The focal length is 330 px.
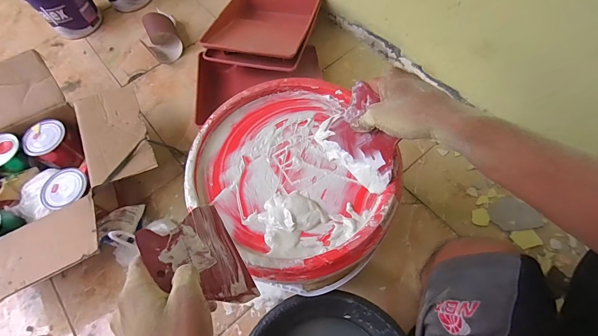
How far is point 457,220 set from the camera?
77.1 centimetres

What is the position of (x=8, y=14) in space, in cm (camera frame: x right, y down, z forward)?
(-115.3, -60.9, 129.2)

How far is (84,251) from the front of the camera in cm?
62.6

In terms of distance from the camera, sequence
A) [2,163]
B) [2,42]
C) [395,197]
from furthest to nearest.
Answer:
1. [2,42]
2. [2,163]
3. [395,197]

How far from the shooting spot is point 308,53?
98.1 centimetres

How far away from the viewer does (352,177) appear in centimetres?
45.9

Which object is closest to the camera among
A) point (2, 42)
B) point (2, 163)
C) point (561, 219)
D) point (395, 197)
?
point (561, 219)

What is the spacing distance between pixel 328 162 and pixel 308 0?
0.805 metres

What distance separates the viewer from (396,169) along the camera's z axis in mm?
439

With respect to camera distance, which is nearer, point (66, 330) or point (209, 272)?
point (209, 272)

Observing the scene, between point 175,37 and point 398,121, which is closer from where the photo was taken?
point 398,121

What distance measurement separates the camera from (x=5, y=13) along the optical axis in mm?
1291

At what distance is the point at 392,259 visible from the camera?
2.495ft

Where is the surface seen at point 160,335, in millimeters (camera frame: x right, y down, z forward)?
(-110, 133, 259)

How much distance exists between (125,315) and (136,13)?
1.232m

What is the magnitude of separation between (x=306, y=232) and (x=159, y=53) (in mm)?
945

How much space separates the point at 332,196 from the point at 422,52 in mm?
617

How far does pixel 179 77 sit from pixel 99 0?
50.7 cm

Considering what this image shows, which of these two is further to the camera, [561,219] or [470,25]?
[470,25]

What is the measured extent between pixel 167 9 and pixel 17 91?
589 millimetres

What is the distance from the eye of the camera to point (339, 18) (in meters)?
1.069

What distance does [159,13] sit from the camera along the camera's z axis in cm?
111.6

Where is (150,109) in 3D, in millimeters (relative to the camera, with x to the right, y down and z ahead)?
(-468, -184, 1023)
